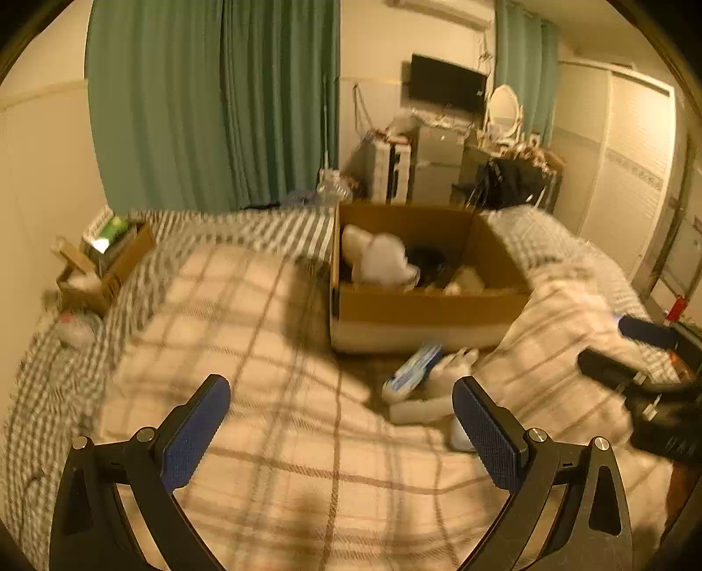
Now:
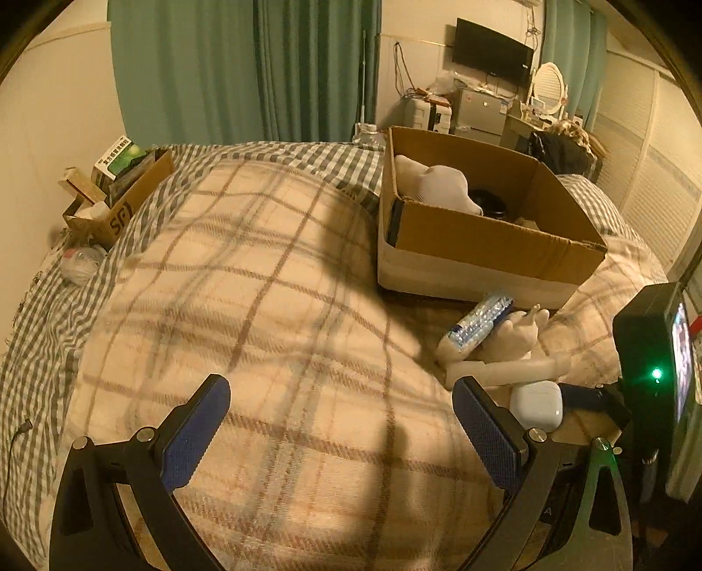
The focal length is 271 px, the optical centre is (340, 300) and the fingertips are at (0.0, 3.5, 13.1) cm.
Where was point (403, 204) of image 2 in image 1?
[339, 293]
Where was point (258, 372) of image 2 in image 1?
[242, 423]
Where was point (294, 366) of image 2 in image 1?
[267, 417]
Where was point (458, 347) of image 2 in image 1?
[394, 392]
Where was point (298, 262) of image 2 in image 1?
[266, 337]
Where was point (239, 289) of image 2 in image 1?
[224, 364]
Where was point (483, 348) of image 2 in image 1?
[422, 387]
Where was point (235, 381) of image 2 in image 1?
[226, 429]
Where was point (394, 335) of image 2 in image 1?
[346, 387]
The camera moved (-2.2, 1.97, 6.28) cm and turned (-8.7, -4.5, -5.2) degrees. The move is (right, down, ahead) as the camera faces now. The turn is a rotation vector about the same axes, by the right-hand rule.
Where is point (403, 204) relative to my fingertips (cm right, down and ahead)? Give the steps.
Same point in image 1: (339, 293)
Lens distortion: too large to triangulate
Depth by eye: about 16.4 cm
Right of the camera: about 4.1 cm
Down from the camera: about -6.2 cm
From the fingertips = (right, down, depth) - fingertips = (4.1, -6.2, 16.4) - (0.0, 3.5, 13.1) = (4.1, -9.7, 3.3) cm
Would the fingertips close on that exact spot? no
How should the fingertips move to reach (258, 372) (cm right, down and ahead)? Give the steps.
Same point in image 1: (242, 423)
Lens distortion: too large to triangulate
Depth by eye: about 13.0 cm
Right of the camera: about -4.2 cm
Down from the camera: about 3.7 cm
From the fingertips = (right, down, depth) - fingertips = (-4.2, 3.7, 13.0) - (0.0, 3.5, 13.1) = (-4.2, 0.2, -0.1) cm
Would the fingertips close on that exact spot? maybe
